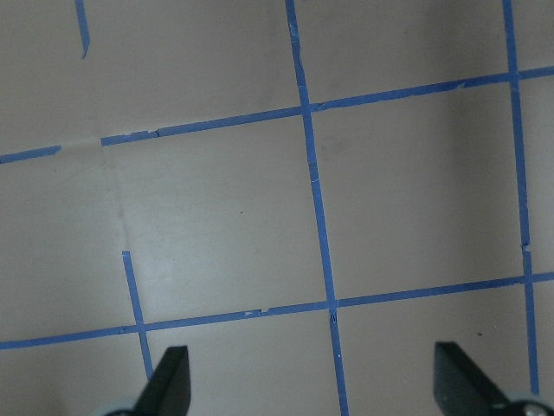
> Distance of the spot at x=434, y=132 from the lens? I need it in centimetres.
I'd say 46.8 centimetres.
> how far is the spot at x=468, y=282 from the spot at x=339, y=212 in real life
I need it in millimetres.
Straight line: 179 millimetres.
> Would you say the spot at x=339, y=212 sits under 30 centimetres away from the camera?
No.
